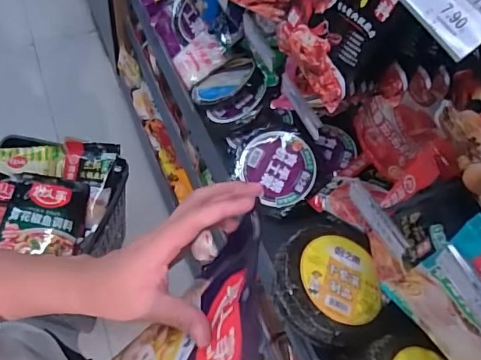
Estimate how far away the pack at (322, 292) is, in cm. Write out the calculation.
Edges: (340, 223), (340, 347)
Real span ≈ 22.8 cm
Span in the image = 347 - 223 = 124 px
Focal length ≈ 460 px
Depth = focal length · real span / span in the image = 460 · 22.8 / 124 = 84.6 cm
